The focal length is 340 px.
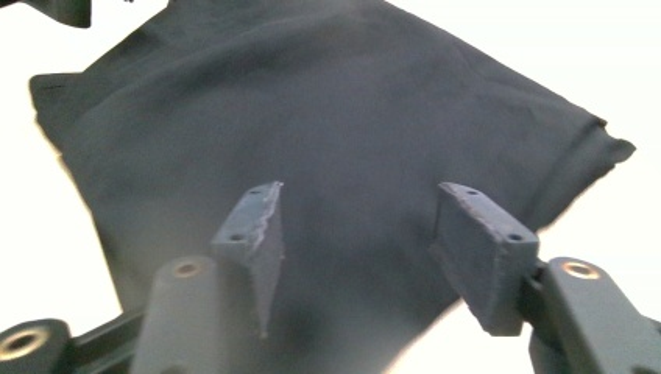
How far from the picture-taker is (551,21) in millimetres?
288

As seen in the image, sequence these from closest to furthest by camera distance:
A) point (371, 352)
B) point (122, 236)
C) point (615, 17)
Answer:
point (371, 352)
point (122, 236)
point (615, 17)

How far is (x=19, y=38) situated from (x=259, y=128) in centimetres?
29.6

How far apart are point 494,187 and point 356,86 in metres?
0.113

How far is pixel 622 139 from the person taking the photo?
20.3 centimetres

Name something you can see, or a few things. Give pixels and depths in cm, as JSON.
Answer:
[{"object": "cloth", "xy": [328, 117], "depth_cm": 22.1}]

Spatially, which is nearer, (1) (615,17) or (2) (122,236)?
(2) (122,236)

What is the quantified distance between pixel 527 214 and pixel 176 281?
17.2 centimetres

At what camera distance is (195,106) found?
0.228m

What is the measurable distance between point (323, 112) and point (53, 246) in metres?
0.174

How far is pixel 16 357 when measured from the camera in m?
0.051

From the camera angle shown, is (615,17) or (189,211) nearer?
(189,211)

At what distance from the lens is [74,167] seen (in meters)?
0.209

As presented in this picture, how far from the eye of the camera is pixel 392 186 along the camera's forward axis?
0.611ft

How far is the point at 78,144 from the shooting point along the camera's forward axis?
21.7 centimetres

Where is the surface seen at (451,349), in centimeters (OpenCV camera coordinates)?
(5.0, 6.8, 13.9)

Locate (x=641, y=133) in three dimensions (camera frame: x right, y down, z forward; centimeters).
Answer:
(19.4, -3.3, 21.0)

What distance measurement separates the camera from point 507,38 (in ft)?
0.913
